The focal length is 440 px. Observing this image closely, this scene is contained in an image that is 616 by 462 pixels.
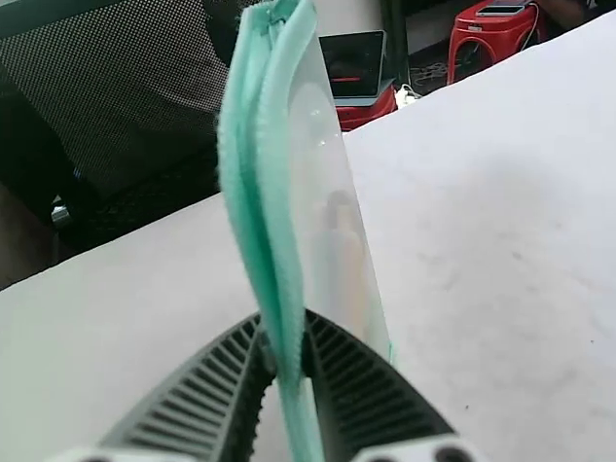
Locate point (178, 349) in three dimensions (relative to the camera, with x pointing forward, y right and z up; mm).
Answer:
(318, -93, -86)

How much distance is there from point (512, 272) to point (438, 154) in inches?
6.34

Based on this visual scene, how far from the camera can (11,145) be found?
73.6 centimetres

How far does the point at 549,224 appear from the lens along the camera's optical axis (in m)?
0.323

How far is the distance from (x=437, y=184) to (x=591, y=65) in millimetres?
254

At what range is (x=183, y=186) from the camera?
2.682 feet

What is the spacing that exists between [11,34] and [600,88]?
735 mm

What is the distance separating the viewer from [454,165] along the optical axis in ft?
1.323

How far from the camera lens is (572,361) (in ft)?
0.798

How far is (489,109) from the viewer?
461 millimetres

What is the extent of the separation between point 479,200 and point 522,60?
0.880 ft

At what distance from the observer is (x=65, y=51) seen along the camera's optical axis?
0.641m

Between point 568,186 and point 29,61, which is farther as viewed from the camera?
point 29,61

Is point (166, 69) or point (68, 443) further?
point (166, 69)

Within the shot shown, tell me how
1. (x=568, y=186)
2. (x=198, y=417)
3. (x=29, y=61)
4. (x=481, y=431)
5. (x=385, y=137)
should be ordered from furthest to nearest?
(x=29, y=61) > (x=385, y=137) > (x=568, y=186) > (x=481, y=431) > (x=198, y=417)

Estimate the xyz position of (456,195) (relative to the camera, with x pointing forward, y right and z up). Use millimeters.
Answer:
(373, 126, 30)

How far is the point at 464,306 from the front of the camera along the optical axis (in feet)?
0.942
